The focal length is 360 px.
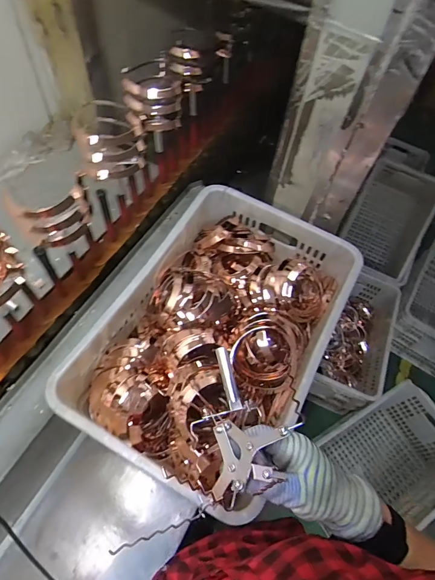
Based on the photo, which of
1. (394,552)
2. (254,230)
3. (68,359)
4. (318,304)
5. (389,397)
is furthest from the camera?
(389,397)

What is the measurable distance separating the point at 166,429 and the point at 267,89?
105.9 centimetres

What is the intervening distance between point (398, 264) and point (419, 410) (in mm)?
657

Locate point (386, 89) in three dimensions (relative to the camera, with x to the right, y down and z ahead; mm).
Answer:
(247, -293, 531)

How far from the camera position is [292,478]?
344 millimetres

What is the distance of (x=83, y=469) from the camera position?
737 mm

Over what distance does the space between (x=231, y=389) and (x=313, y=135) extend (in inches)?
19.09

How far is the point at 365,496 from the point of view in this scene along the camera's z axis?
36.6cm

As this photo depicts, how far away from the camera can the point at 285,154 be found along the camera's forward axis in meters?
0.726

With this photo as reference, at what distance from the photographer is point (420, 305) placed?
5.771 feet

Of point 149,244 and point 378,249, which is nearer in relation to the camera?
point 149,244

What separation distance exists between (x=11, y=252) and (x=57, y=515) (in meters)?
0.532

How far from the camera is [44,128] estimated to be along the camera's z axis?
93.4cm

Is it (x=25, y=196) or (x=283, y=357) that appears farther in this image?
(x=25, y=196)

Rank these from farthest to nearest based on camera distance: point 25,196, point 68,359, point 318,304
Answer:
point 25,196 → point 318,304 → point 68,359

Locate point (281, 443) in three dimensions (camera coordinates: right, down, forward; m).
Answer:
(0.062, 0.150, 0.353)

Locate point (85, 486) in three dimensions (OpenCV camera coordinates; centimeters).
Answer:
(-26.5, 39.3, 72.7)

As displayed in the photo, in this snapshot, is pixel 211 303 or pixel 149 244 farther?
pixel 149 244

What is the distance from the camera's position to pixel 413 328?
1.490 meters

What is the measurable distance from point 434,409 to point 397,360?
366 mm

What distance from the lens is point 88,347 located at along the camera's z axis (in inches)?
22.87

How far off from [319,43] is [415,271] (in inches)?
51.77

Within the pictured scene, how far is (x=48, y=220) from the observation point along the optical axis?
534 millimetres
